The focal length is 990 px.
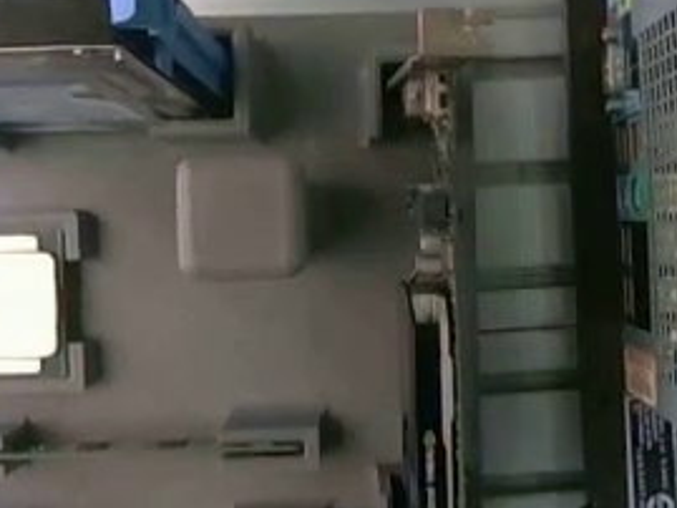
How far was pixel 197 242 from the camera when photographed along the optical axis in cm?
23.0

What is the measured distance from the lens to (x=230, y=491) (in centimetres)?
37.2

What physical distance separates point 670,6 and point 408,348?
12.5 cm

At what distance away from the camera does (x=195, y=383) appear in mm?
374

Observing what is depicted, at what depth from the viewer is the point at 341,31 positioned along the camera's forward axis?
36.7cm

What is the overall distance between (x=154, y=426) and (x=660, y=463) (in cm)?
18.7

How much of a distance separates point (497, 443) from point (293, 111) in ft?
0.482

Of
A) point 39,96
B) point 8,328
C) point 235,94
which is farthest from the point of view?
point 8,328

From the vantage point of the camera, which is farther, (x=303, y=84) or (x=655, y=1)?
(x=303, y=84)

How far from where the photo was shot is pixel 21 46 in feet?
0.727

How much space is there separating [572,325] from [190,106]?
0.165 meters

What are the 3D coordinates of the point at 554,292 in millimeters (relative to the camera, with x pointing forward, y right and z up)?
(371, 82, -15)

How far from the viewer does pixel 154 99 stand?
29.1 cm

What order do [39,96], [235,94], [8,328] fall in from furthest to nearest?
1. [8,328]
2. [235,94]
3. [39,96]

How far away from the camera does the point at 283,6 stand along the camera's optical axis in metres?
0.373

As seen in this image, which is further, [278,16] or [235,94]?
[278,16]

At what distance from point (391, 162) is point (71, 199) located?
118mm

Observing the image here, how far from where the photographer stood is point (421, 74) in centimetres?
29.3

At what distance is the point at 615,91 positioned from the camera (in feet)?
1.103

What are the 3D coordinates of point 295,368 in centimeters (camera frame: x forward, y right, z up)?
(37.3, -1.5, -4.3)

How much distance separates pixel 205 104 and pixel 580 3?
0.455ft

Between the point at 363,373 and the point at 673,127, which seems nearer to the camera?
the point at 673,127

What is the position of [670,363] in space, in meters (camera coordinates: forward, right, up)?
(0.296, 0.102, -0.033)
